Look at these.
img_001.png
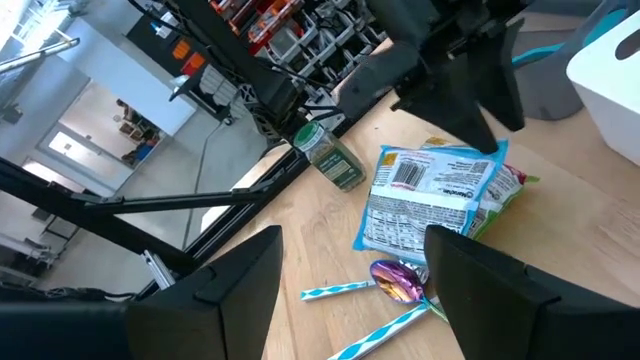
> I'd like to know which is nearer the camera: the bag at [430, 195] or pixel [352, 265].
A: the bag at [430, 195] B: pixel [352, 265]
A
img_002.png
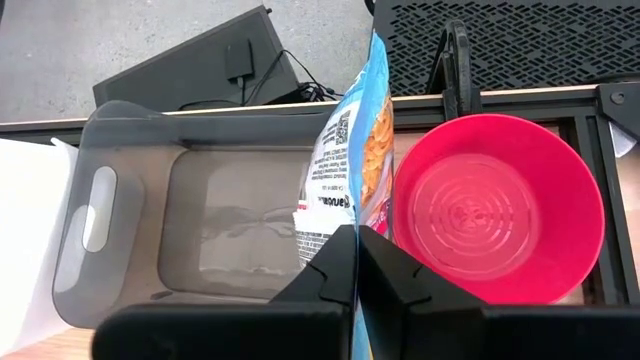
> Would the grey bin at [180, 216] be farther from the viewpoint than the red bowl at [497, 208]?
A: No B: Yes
B
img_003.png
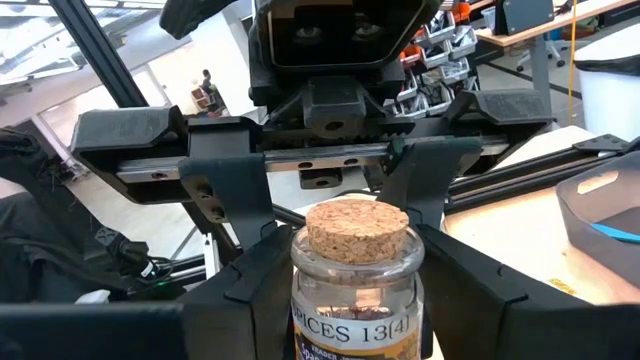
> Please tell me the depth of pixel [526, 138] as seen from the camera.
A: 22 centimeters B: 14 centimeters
B
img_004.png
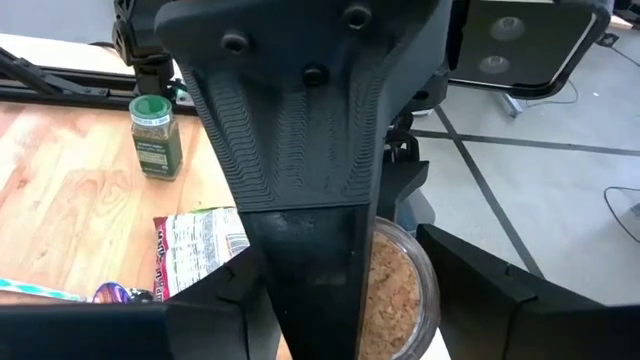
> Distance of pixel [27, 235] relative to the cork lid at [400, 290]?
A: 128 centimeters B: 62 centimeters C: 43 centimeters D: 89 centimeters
C
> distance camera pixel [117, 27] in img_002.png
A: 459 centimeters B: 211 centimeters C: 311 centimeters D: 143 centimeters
D
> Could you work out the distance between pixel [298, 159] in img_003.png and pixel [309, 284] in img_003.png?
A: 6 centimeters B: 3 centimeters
A
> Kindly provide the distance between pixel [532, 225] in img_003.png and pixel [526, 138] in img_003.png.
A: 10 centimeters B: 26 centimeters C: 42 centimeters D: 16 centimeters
C
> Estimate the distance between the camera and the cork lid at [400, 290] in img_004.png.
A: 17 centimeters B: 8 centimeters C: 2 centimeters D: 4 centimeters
B
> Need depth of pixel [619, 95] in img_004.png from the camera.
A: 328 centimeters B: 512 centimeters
A
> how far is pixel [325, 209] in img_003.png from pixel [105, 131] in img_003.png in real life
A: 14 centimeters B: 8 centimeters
B
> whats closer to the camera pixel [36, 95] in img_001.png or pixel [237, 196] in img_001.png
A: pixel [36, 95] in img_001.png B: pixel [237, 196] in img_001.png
B
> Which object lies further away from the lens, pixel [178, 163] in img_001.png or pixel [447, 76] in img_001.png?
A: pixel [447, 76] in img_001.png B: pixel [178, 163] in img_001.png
B
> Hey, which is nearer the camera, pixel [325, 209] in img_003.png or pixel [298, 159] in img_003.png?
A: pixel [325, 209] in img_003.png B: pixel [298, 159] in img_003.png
A
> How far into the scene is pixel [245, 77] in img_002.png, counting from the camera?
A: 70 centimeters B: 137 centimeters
A
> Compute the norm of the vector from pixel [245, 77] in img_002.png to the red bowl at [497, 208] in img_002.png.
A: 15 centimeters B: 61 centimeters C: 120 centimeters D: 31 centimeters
B
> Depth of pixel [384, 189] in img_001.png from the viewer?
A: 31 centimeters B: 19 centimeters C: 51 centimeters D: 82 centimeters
A
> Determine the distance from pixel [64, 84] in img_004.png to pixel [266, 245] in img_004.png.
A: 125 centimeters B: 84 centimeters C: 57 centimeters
C
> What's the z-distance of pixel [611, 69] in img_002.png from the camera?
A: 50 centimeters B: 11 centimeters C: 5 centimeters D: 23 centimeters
A
